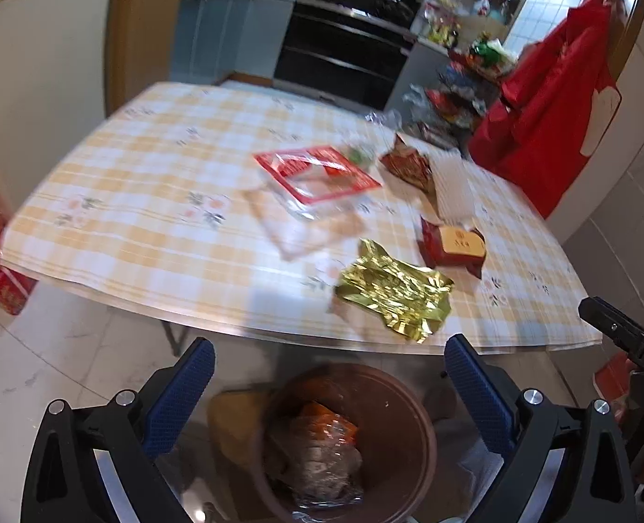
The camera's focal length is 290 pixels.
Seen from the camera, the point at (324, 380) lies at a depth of 39 cm.
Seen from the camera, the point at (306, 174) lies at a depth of 38 cm.
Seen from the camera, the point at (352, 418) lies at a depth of 49 cm.
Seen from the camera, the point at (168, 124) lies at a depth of 43 cm.
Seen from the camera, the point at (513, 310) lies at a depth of 39 cm.
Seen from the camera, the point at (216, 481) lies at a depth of 49 cm.
